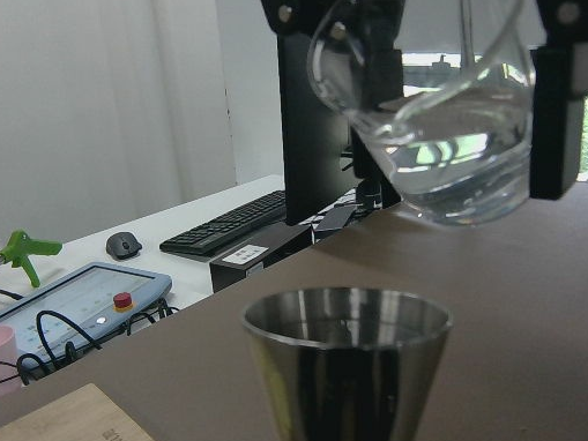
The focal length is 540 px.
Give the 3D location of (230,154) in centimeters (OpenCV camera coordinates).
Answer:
(-28.2, -29.5, 238.7)

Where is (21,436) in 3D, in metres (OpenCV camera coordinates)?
(-0.246, 0.196, 0.486)

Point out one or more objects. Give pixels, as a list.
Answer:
- glass (437, 114)

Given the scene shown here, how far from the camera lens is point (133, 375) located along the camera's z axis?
0.591 meters

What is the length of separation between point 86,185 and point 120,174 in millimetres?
190

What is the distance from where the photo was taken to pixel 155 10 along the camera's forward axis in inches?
93.08

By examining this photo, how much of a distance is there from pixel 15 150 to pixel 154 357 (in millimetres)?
2100

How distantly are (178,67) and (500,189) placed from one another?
2.406m

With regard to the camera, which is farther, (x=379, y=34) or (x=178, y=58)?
(x=178, y=58)

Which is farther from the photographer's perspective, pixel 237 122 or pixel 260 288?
pixel 237 122

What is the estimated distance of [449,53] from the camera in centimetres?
13.2

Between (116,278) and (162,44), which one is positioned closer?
(116,278)

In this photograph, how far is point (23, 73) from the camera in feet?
7.686

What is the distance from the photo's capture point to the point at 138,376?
588mm

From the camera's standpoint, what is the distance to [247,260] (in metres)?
0.958

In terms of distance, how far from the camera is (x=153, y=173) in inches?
101.50

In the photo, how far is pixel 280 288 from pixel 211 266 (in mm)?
230

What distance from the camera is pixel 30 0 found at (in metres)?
2.309
